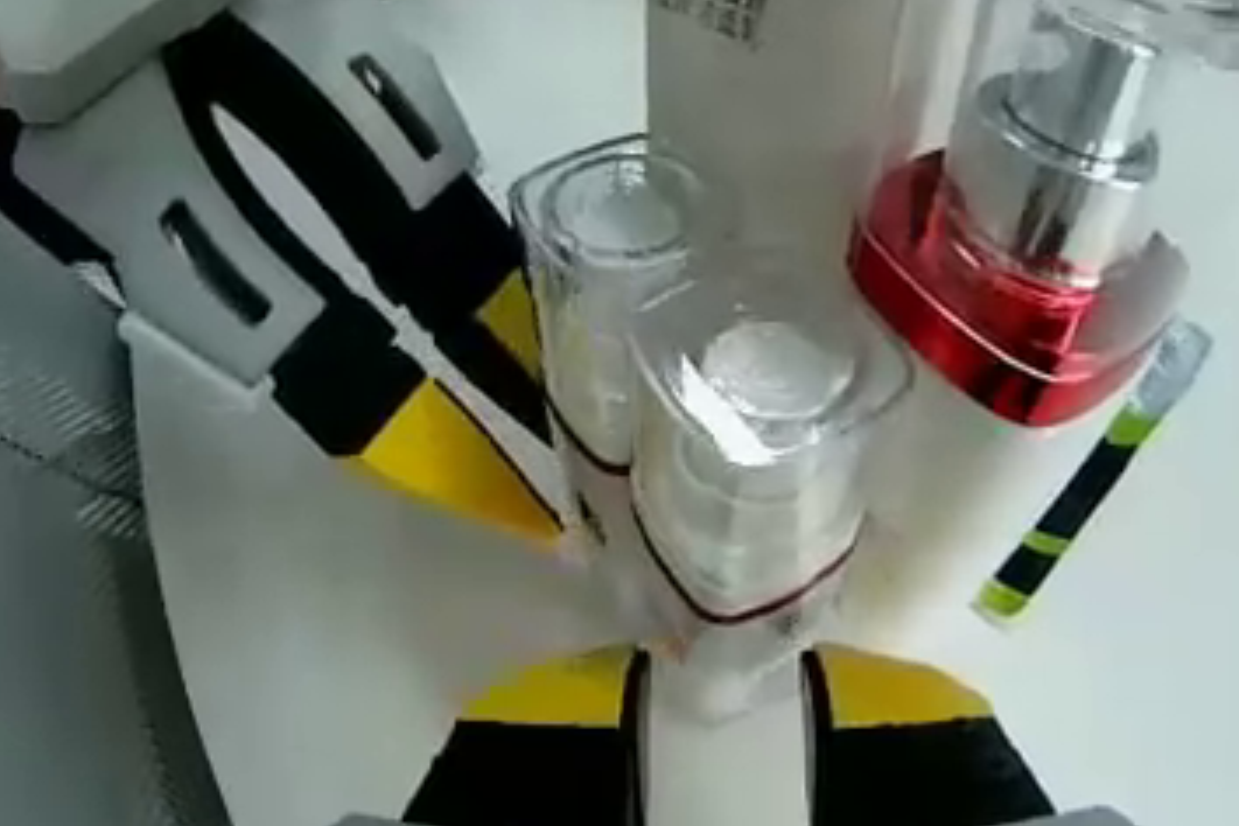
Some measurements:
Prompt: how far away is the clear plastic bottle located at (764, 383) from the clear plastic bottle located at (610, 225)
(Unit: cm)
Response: It comes to 3.1 centimeters.

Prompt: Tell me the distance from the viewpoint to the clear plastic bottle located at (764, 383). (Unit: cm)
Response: 8.3 centimeters.

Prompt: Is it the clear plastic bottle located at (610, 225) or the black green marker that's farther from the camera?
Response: The black green marker, I'd say.

